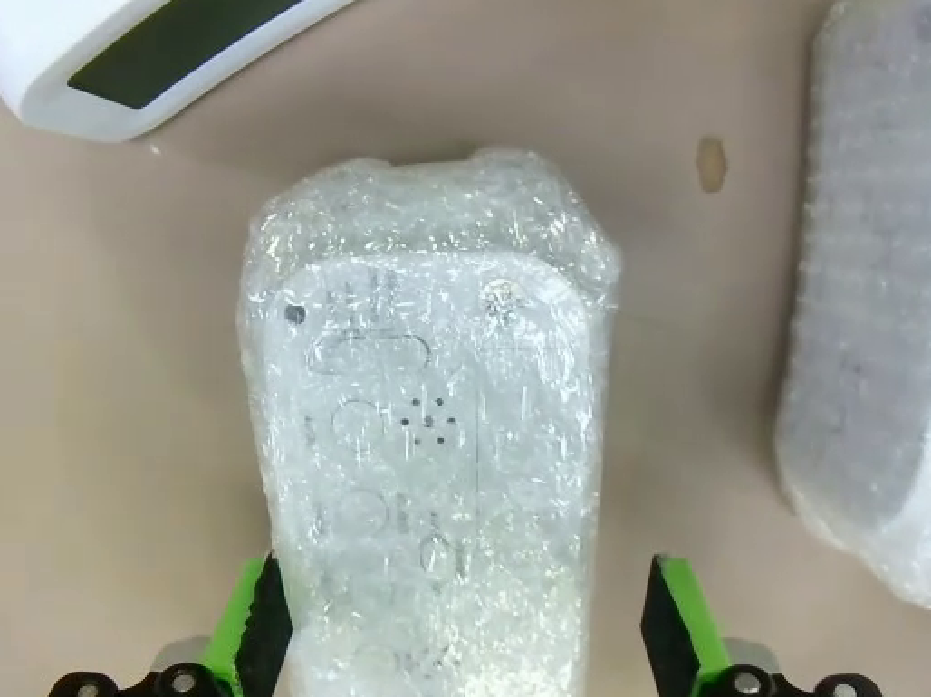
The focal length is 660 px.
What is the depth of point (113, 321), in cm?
18.6
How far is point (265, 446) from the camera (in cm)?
14.1
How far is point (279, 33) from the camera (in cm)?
15.8
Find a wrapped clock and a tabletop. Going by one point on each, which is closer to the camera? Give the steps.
Wrapped clock: at (428, 480), depth ≈ 14.0 cm
Tabletop: at (35, 390), depth ≈ 19.3 cm
Comparison: 14.0 < 19.3
Closer: wrapped clock
